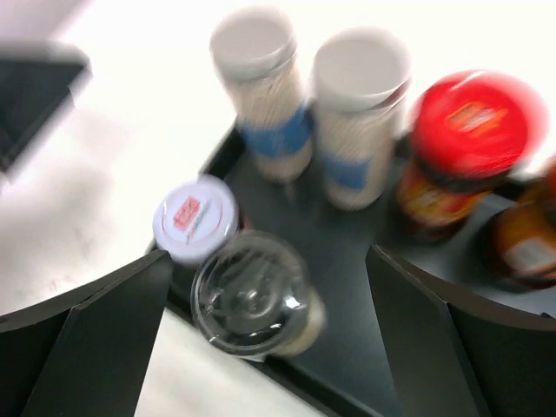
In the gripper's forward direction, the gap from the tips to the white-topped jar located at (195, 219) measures 0.070 m.
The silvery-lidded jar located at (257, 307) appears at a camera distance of 0.166 m.
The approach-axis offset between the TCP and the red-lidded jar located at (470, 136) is 0.068 m.
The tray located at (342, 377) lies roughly 0.175 m from the fingertips.
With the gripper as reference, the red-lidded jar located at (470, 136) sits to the right.
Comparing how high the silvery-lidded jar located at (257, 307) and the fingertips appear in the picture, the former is lower.
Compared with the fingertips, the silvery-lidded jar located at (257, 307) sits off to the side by 0.006 m to the left.
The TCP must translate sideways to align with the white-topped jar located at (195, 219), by 0.053 m to the left.
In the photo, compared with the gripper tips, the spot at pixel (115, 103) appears higher.
